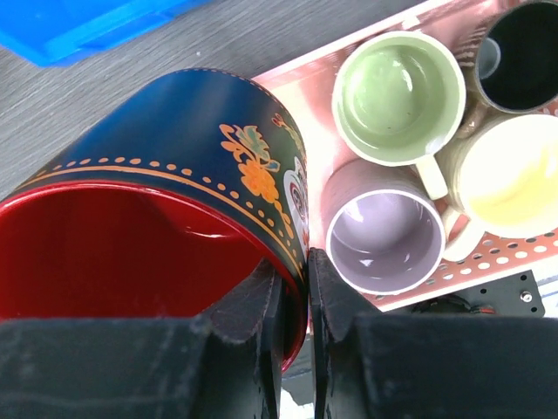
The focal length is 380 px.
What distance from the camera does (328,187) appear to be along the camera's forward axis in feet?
1.13

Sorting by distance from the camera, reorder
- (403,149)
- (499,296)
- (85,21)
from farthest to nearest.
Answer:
(499,296) > (85,21) > (403,149)

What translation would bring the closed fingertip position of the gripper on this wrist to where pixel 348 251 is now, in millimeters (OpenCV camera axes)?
(59, 23, 206)

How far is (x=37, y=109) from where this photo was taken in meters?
0.39

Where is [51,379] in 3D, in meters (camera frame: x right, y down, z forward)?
(-0.019, 0.014, 0.032)

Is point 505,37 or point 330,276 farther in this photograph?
point 505,37

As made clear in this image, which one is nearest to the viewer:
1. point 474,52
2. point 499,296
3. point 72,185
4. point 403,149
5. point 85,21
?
point 72,185

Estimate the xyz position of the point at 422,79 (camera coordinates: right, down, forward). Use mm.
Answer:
(121, -109, 309)

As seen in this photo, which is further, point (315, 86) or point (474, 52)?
point (315, 86)

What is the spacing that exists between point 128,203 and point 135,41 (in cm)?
23.5

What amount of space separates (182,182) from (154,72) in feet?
0.98

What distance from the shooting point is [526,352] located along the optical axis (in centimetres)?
3.1

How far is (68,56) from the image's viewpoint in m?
0.31

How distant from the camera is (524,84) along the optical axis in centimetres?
26.5

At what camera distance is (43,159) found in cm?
40.7

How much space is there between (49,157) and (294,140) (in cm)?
34.8

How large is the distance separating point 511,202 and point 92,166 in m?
0.28

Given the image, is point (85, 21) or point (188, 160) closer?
point (188, 160)

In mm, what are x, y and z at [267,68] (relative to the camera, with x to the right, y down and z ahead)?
(-10, -127, 341)

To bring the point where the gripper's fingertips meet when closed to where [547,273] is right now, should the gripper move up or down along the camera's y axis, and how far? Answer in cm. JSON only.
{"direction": "down", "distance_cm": 4.7}

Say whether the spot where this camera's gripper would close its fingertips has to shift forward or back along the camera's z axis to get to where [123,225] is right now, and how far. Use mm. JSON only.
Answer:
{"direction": "forward", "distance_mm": 28}

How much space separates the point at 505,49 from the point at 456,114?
10.2cm

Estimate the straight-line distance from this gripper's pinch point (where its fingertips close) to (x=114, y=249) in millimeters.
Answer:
82

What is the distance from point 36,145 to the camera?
0.40m

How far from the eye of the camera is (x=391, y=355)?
0.105ft

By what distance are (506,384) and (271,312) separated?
0.06m

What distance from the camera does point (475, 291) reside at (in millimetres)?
370
